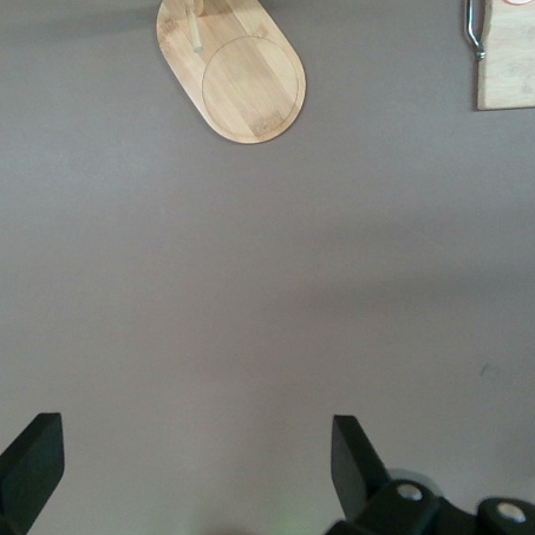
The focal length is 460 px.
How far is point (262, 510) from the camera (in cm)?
68.8
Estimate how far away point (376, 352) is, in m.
0.637
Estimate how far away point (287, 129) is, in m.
0.585
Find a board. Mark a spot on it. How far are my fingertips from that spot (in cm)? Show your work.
Where the fingertips would meet: at (197, 441), depth ~ 16.4 cm
Board: at (243, 80), depth ~ 56.6 cm
Forward = object depth - fingertip depth = 56.6 - 16.4 = 40.2 cm
Right of the fingertips ~ 3.3 cm
Down from the fingertips ~ -29.5 cm
Distance = sqrt(forward**2 + right**2 + down**2) = sqrt(40.2**2 + 3.3**2 + (-29.5)**2) = 50.0 cm
